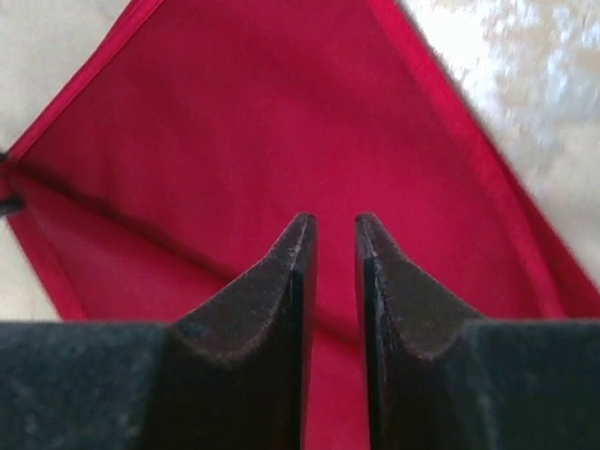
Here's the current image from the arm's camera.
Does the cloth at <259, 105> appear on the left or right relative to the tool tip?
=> Left
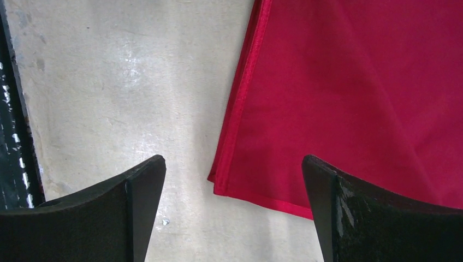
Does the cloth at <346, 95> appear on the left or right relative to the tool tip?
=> Right
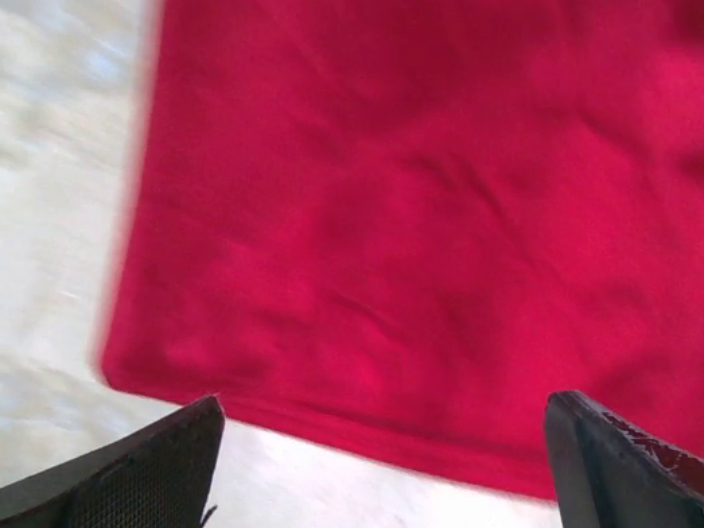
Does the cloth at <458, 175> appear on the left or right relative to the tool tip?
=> Right
